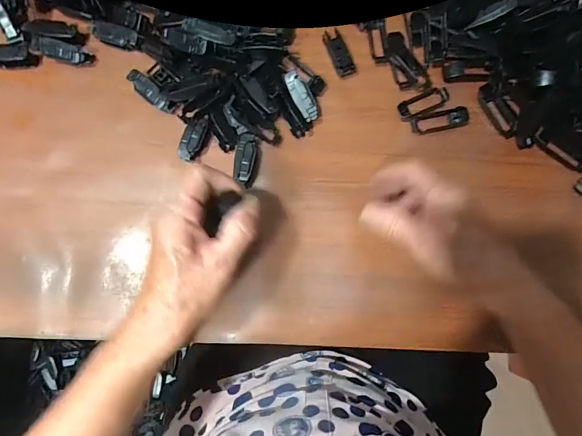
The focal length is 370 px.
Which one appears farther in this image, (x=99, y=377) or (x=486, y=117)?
(x=486, y=117)

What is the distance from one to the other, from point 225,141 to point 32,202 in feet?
0.601

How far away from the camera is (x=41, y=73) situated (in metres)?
0.365

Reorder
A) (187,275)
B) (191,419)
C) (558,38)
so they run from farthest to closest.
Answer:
(191,419)
(558,38)
(187,275)

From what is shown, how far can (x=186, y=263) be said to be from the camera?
9.42 inches

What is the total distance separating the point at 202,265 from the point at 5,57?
0.309 meters

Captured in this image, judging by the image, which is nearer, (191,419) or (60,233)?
(60,233)

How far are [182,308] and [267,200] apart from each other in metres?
0.141

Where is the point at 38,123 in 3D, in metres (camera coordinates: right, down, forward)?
(-0.237, -0.089, 0.358)

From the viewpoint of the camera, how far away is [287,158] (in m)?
0.358

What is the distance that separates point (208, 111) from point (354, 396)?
30.2cm

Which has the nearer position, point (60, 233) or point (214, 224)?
point (214, 224)

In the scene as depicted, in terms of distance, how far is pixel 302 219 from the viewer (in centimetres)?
34.4

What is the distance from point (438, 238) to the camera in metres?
0.262

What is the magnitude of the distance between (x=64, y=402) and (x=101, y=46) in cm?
31.8

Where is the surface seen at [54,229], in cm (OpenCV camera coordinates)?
(-21.2, 1.1, 34.1)

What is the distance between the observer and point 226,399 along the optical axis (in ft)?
1.286

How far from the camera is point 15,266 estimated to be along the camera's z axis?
13.62 inches

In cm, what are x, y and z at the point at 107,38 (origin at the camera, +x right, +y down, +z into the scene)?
(-17.7, -17.4, 36.3)

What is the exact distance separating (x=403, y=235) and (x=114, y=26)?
13.08 inches

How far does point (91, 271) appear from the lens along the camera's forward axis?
347 mm

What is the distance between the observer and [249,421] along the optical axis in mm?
316

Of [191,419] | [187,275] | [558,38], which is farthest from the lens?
[191,419]
